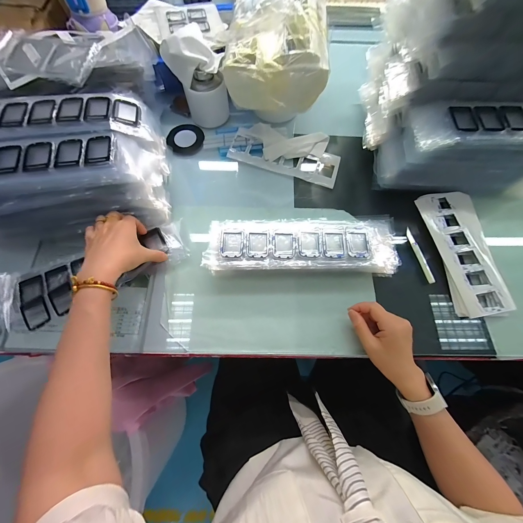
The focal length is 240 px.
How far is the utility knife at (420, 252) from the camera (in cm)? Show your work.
Edges: (406, 228), (432, 283)
Physical size parallel to the image plane ~ 11.3 cm
Apparent size = sqrt((432 - 406)**2 + (283 - 228)**2) = 61 px
Depth = focal length * physical size / apparent size = 240 * 11.3 / 61 = 44.5 cm
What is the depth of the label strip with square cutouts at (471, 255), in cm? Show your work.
Edges: (442, 193), (488, 316)
Physical size parallel to the image plane ~ 23.7 cm
Apparent size = sqrt((488 - 442)**2 + (316 - 193)**2) = 131 px
Depth = focal length * physical size / apparent size = 240 * 23.7 / 131 = 43.4 cm
